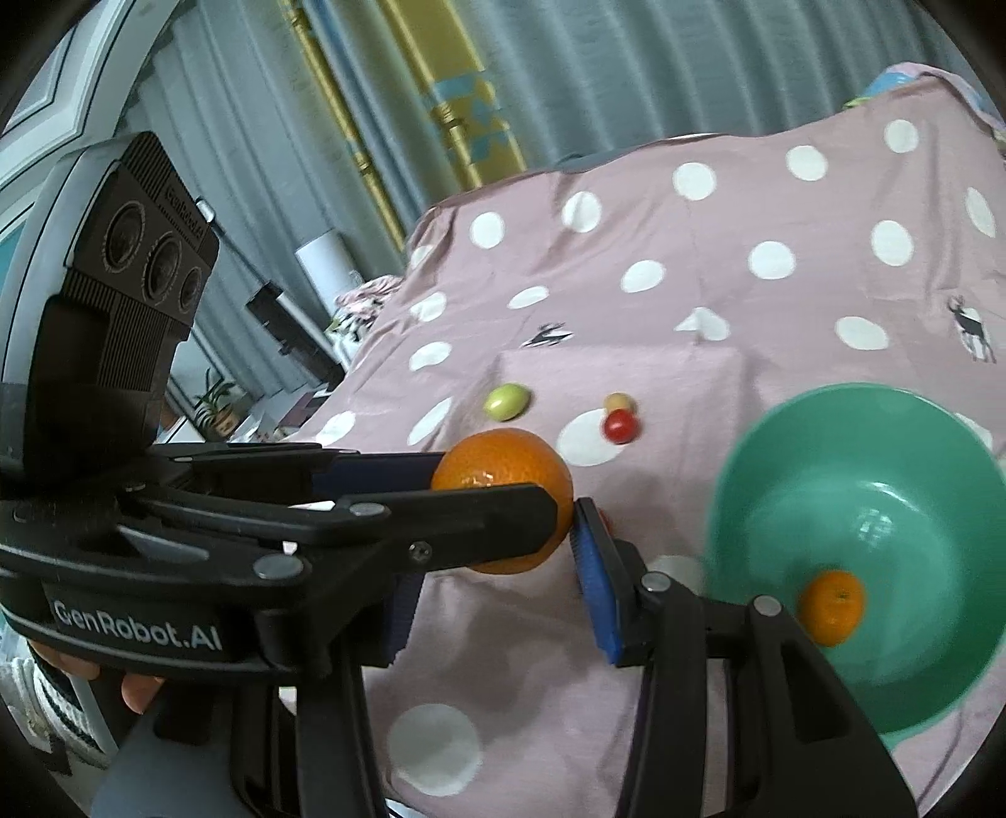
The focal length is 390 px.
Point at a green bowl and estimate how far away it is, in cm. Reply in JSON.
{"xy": [812, 478], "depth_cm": 20.0}
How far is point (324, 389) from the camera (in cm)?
169.9
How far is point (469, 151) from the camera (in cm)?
90.5
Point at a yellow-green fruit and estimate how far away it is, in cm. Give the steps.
Pixel: (508, 401)
Opposite edges: (490, 393), (524, 411)
Size in pixels = √((524 − 490)² + (411 − 393)²) = 38 px
Physical size ≈ 4.0 cm
Distance = focal length × physical size / size in pixels = 390 × 4.0 / 38 = 41.1 cm
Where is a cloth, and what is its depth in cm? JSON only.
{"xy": [714, 279], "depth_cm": 45.7}
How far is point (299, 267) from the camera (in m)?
1.424
